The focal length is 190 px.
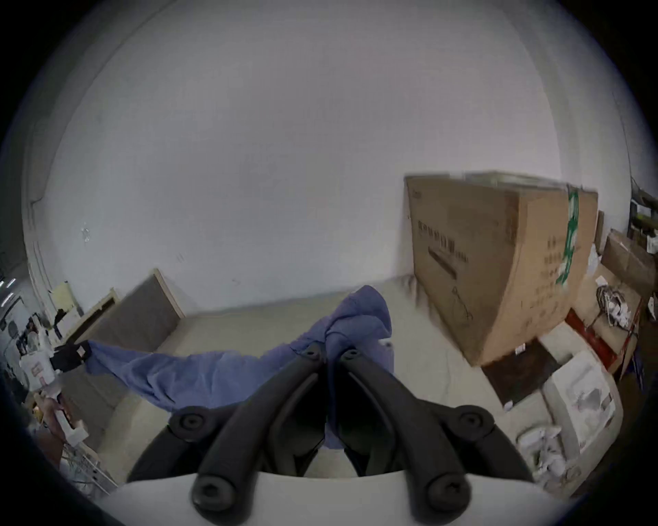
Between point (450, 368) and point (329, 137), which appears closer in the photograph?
point (450, 368)

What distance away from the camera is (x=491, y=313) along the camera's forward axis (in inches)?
13.49

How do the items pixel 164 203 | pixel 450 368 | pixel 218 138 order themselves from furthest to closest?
pixel 164 203
pixel 218 138
pixel 450 368

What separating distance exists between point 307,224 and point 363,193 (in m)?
0.290

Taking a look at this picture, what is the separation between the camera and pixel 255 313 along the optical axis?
38.53 inches

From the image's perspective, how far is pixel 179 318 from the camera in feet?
3.520

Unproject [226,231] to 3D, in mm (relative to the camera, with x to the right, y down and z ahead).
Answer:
(-515, -160, 885)

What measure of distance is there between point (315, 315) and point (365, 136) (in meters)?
0.823

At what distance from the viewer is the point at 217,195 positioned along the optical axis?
0.810 metres

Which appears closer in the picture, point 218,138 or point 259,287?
point 218,138

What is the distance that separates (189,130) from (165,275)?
903 millimetres

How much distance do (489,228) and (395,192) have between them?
0.554 meters

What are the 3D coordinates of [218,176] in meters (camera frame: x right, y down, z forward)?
(-0.524, -0.415, 0.773)

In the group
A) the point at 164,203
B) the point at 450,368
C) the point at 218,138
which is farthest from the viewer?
the point at 164,203

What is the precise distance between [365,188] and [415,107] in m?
0.471

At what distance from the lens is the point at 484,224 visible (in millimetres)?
333

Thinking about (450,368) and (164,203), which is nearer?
(450,368)

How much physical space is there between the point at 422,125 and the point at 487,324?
83.6 cm

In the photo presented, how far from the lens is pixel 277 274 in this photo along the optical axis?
3.209ft

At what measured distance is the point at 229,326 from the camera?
2.971 ft

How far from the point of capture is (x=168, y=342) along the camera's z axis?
840 mm

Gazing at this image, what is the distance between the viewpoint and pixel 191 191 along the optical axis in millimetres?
795

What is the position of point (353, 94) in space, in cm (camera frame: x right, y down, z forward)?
(10.5, -72.8, 62.7)
